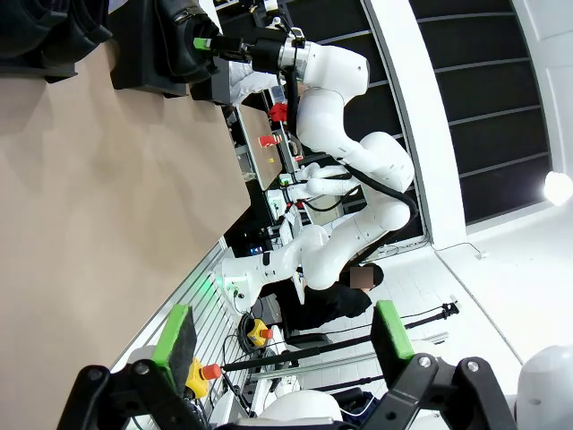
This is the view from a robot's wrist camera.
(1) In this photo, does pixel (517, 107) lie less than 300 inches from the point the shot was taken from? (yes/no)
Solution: yes
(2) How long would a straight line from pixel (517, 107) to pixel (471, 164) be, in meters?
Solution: About 1.105 meters apart.
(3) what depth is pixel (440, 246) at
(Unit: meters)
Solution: Close to 4.084 meters.
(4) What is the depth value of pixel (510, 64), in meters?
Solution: Approximately 3.273 meters.
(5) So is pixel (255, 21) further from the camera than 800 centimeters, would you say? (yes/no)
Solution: no
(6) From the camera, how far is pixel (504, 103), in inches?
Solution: Depth: 135.9 inches.
